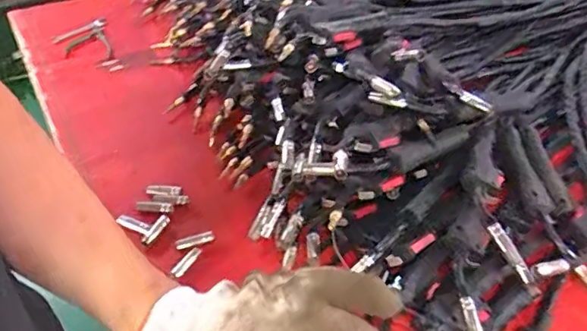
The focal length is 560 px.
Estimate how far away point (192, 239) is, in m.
0.80
